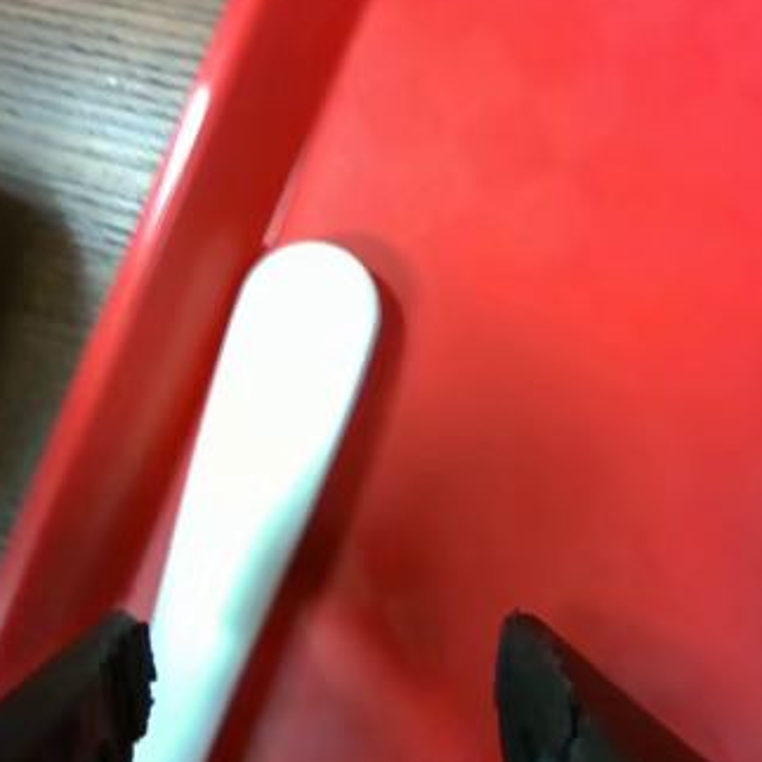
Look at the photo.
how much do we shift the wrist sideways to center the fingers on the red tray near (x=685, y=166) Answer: right: 5.4 cm
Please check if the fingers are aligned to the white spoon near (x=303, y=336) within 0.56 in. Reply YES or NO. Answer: NO
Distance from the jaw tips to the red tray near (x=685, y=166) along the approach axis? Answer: 4.2 cm
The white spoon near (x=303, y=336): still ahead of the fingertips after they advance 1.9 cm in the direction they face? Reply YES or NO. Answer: YES
